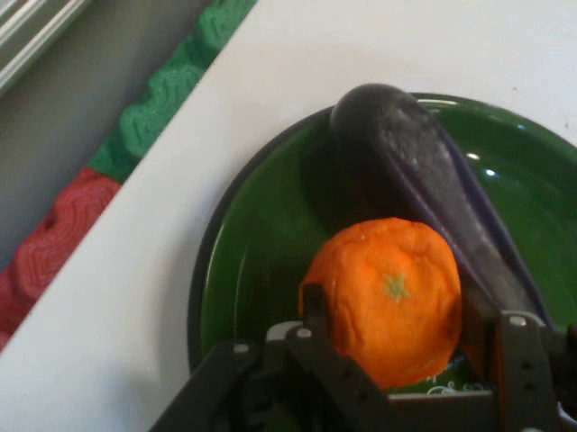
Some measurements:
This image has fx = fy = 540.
[request] What is the distance between the camera and the green plate located at (256,269) in inches? Just the number.
[reply] 9.5
[request] Tell me the distance from the viewpoint to the orange located at (389,297). Report lengths in inches. Just the number.
[reply] 6.5
[request] Could you estimate how far the eggplant located at (425,161) is from the camera in inches? Just the number.
[reply] 9.0
